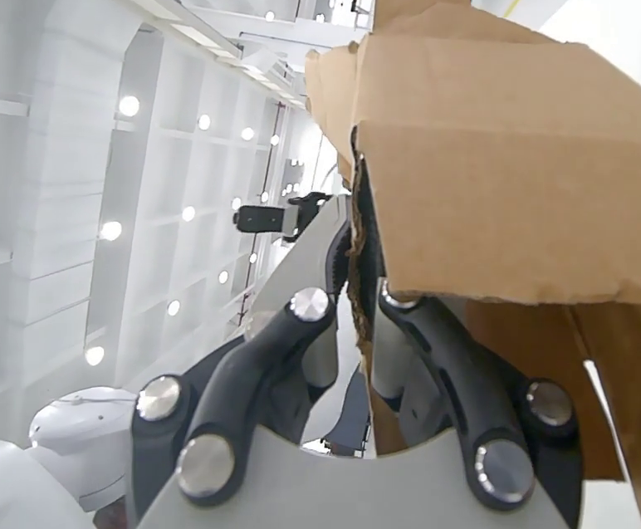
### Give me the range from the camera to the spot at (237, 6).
Maybe 5.04 metres.

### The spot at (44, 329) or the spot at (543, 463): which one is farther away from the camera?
the spot at (44, 329)

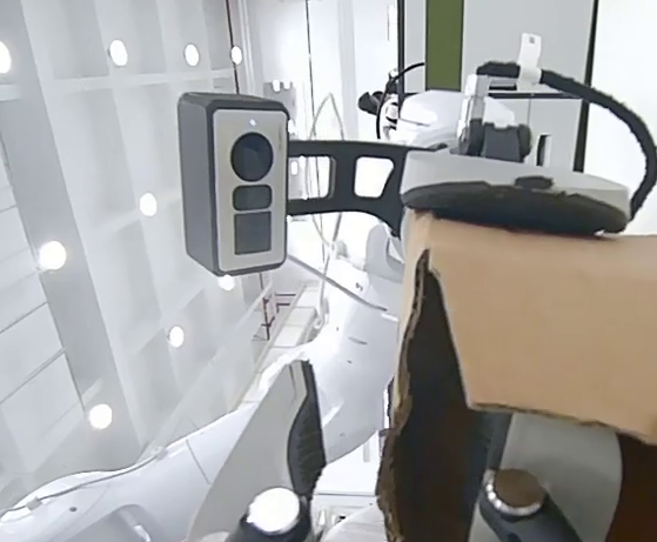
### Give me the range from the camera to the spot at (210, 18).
Maybe 6.63 metres.

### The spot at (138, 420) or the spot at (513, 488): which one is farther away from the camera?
the spot at (138, 420)

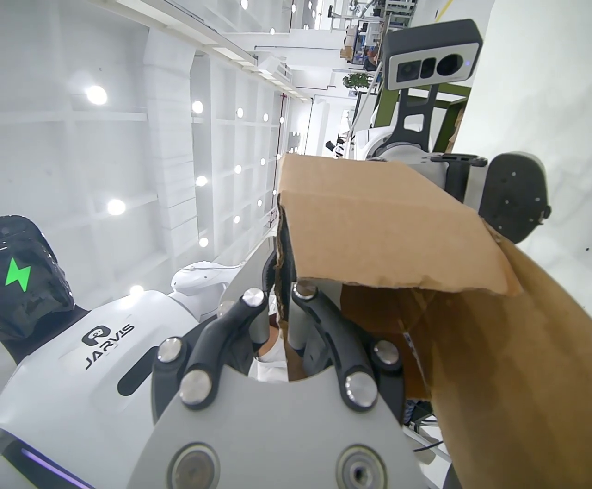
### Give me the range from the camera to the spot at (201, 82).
Maybe 4.21 metres.

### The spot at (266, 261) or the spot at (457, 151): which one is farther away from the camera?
the spot at (457, 151)

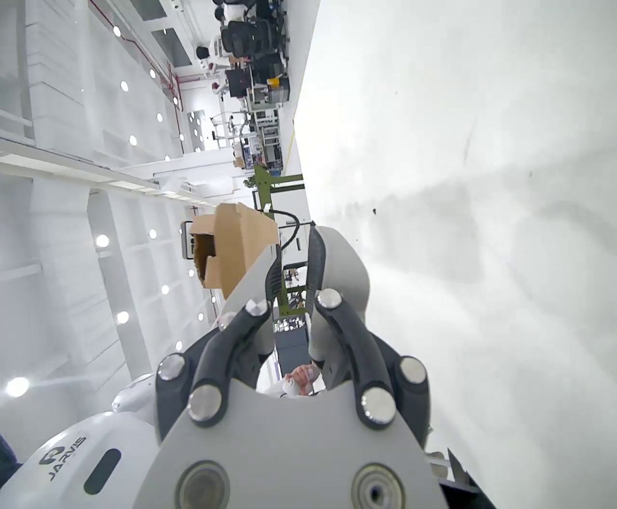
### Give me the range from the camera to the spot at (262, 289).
Maybe 0.09 metres.

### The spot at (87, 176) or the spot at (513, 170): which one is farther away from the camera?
the spot at (87, 176)

